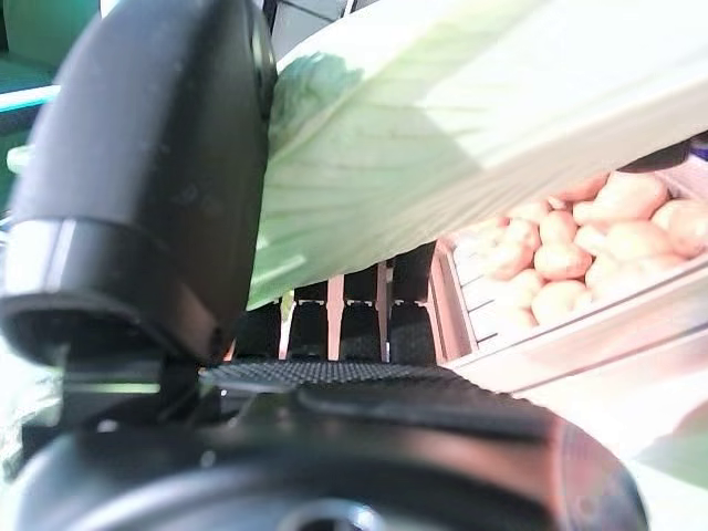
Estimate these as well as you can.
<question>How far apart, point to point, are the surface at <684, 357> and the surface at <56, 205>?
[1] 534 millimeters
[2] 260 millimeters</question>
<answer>1</answer>
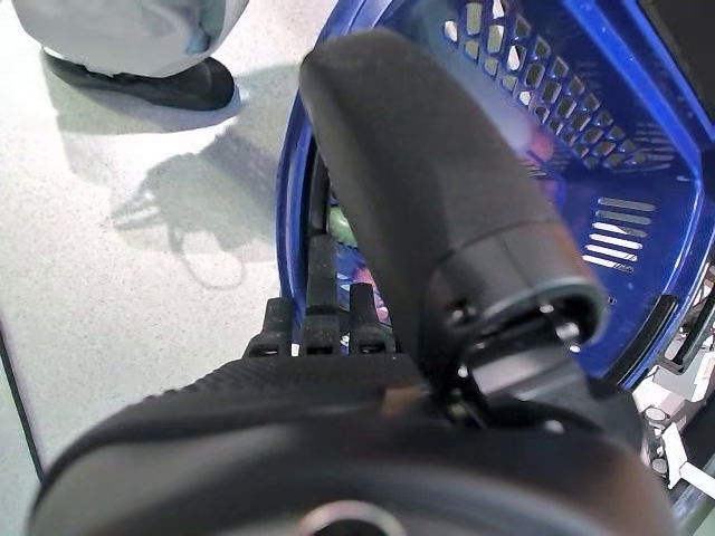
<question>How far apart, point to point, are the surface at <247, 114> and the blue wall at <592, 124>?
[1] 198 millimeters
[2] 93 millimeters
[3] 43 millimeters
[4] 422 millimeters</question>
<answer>4</answer>
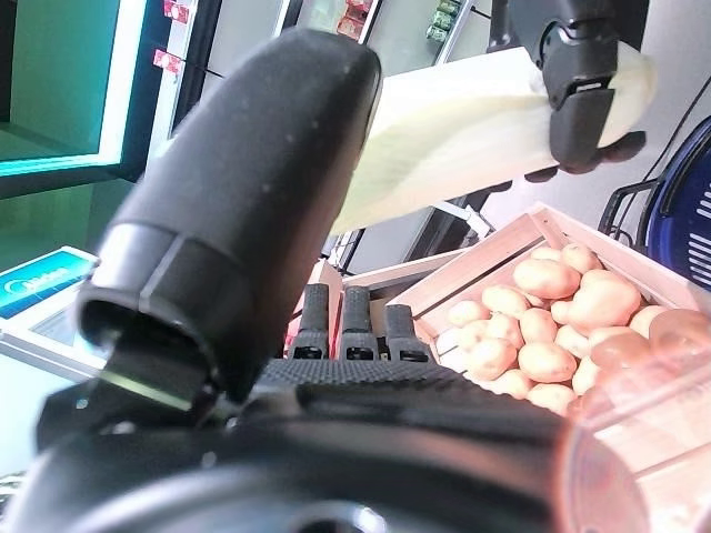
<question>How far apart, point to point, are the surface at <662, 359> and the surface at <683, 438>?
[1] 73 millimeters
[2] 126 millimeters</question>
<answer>1</answer>
